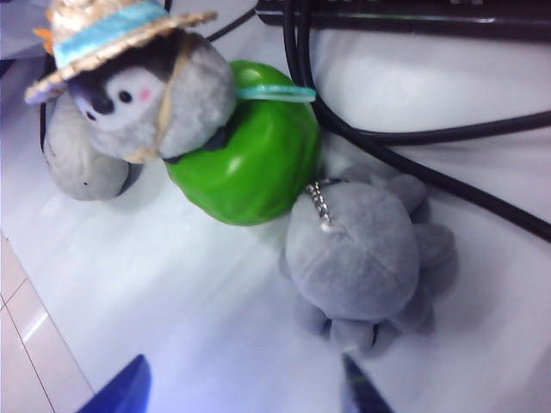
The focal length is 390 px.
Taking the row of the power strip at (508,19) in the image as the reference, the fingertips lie below it.
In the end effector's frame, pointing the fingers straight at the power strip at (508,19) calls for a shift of 4.5 inches right and 2.3 inches up.
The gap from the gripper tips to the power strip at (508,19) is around 7.7 inches.
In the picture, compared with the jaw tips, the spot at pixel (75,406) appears lower.
